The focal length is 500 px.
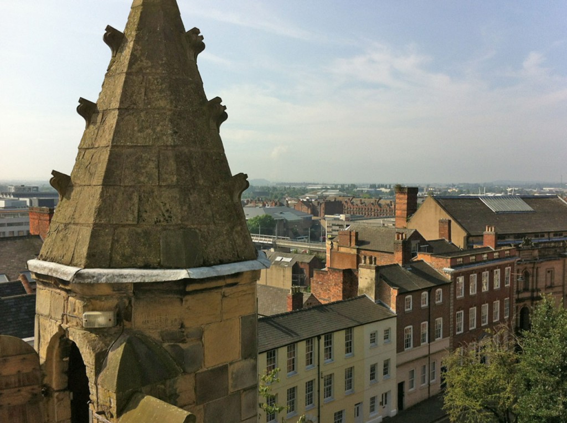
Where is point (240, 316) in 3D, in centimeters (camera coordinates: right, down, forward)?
(-41, 101, 479)

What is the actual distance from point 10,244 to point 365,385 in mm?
21627

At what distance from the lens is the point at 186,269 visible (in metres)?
4.27

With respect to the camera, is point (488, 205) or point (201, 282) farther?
point (488, 205)

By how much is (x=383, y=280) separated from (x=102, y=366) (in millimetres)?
29238

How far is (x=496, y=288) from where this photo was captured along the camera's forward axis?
138ft

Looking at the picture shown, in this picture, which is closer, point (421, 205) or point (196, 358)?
point (196, 358)

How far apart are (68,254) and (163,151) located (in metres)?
1.24

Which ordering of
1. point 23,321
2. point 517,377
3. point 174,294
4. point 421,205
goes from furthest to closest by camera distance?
point 421,205, point 517,377, point 23,321, point 174,294

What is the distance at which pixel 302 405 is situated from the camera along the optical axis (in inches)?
1016

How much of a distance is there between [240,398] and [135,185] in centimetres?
223

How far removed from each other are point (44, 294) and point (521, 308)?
48569mm

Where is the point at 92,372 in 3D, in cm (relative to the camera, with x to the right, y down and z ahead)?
(-161, 136, 420)

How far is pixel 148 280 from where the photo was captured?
4188mm

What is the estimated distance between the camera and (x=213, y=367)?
4.54 metres

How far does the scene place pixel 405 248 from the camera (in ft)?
116

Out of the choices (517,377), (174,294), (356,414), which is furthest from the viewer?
(356,414)

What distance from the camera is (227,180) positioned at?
4855mm

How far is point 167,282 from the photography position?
14.0ft

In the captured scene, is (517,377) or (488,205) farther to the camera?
(488,205)

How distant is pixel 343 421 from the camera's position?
28234mm

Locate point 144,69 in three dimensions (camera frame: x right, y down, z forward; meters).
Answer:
(-1.32, -1.34, 4.73)

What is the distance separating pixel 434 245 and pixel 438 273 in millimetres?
9315
